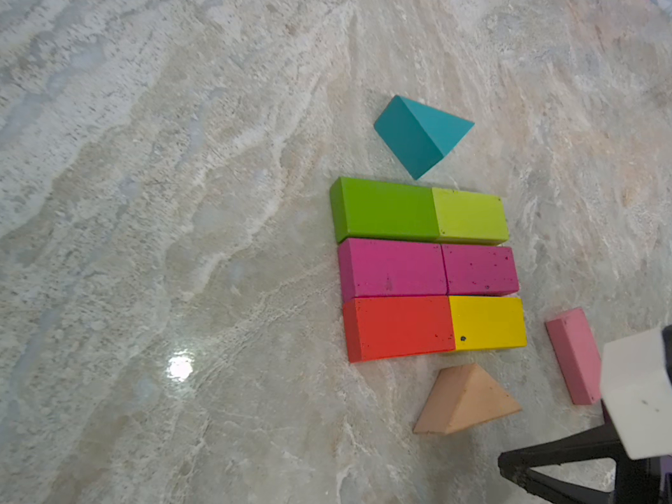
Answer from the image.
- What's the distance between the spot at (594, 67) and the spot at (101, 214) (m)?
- 0.450 meters
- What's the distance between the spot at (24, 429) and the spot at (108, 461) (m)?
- 0.028 meters
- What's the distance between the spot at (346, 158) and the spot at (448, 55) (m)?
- 0.131 meters
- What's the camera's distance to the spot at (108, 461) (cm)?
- 16.5 centimeters
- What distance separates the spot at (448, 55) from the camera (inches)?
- 12.5 inches
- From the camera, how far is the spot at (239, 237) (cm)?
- 21.2 centimeters
